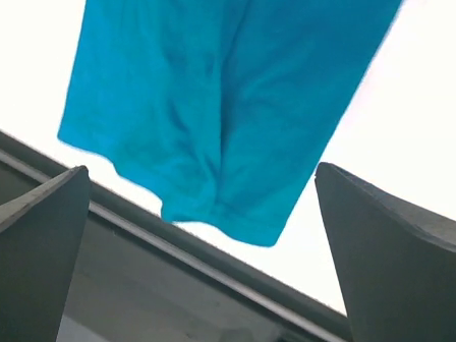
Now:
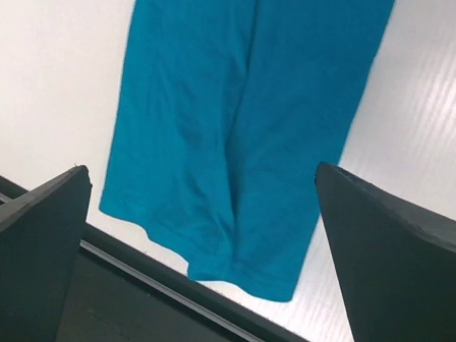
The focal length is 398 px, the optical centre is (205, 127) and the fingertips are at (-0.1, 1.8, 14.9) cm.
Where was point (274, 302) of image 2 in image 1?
[256, 246]
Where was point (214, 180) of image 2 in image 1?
[202, 113]
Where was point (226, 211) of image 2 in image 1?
[213, 149]
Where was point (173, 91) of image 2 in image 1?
out of view
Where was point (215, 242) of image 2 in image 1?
[197, 183]
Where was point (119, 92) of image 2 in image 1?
out of view
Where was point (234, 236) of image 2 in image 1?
[219, 176]
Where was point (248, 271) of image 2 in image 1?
[231, 214]
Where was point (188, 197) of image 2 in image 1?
[168, 130]
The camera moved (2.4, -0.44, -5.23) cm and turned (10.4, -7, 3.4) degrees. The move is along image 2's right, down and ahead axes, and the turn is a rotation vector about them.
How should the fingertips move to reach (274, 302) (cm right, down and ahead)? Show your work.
Same point in image 1: (256, 246)
Lens distortion: small
Without the rotation = (256, 246) rotated by (-10.4, 7, -3.4) degrees = (323, 329)
Shift in x = 323 - 274 = 49 px
Pixels from centre = 323 - 205 = 118 px
Depth = (focal length · move right - pixels from centre · move ahead) / shift = (398 · 2.4 - 118 · (-5.23)) / 49 = (955.2 - (-617.14)) / 49 = 1572.34 / 49 = 32.1 cm
Right of the camera = (x - centre x) · depth / focal length = (274 - 205) · 32.1 / 398 = 5.6 cm
Down from the camera = (y - centre y) · depth / focal length = (302 - 127) · 32.1 / 398 = 14.1 cm
From the fingertips = (right, down, depth) - fingertips = (5.6, 14.1, 32.1) - (-0.1, 1.8, 14.9) = (5.7, 12.3, 17.2) cm
Is that point where the fingertips would close? no
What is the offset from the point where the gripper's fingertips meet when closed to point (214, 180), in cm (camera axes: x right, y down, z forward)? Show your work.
Same point in image 1: (202, 113)
Lens distortion: small
Without the rotation = (202, 113) rotated by (-10.4, 7, -3.4) degrees = (252, 185)
Shift in x = 252 - 214 = 38 px
Pixels from centre = 252 - 205 = 47 px
Depth = (focal length · move right - pixels from centre · move ahead) / shift = (398 · 2.4 - 47 · (-5.23)) / 38 = (955.2 - (-245.81)) / 38 = 1201.01 / 38 = 31.6 cm
Right of the camera = (x - centre x) · depth / focal length = (214 - 205) · 31.6 / 398 = 0.7 cm
Down from the camera = (y - centre y) · depth / focal length = (180 - 127) · 31.6 / 398 = 4.2 cm
From the fingertips = (right, down, depth) - fingertips = (0.7, 4.2, 31.6) - (-0.1, 1.8, 14.9) = (0.8, 2.4, 16.7) cm
Is that point where the fingertips would close? no
